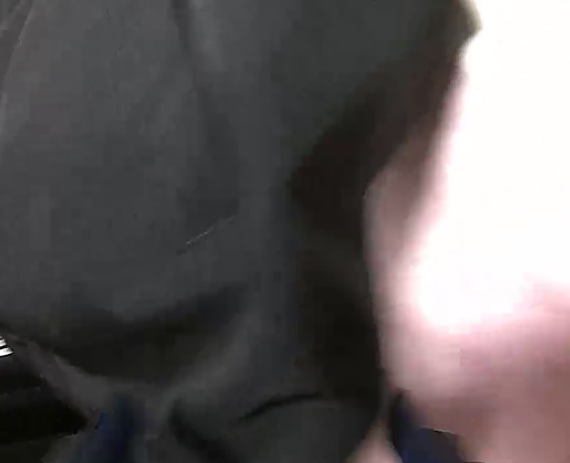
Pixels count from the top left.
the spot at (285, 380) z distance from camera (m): 0.113
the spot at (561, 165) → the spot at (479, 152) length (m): 0.027
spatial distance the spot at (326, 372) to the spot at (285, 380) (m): 0.012
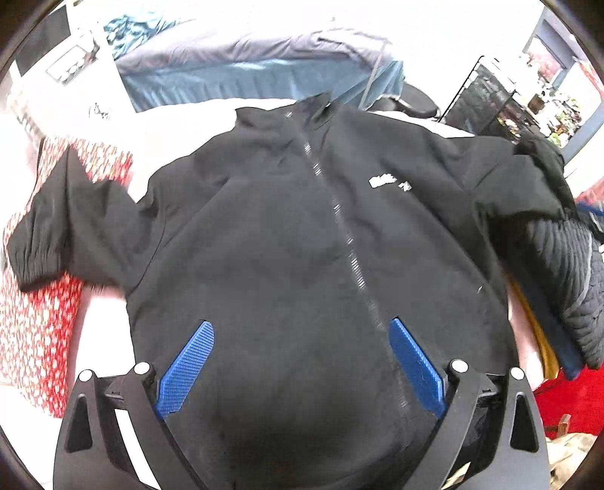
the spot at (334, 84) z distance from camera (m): 0.748
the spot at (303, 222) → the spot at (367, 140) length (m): 0.205
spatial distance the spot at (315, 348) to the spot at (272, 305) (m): 0.066
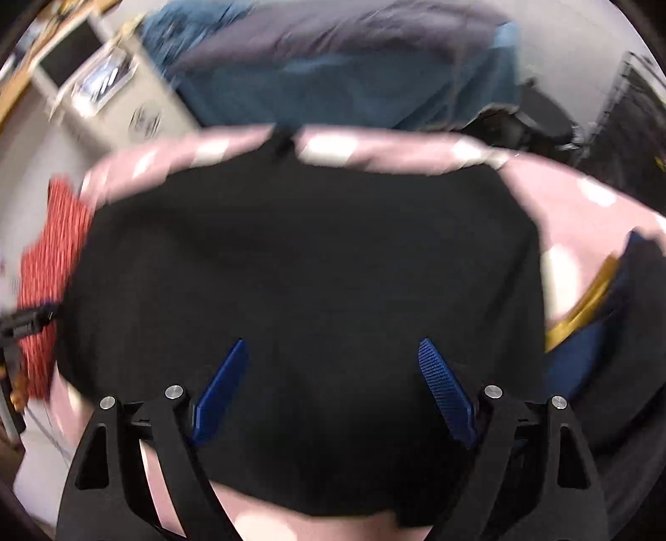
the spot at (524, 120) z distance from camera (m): 0.559
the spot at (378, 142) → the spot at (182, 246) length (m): 0.240
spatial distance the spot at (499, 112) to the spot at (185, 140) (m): 0.888
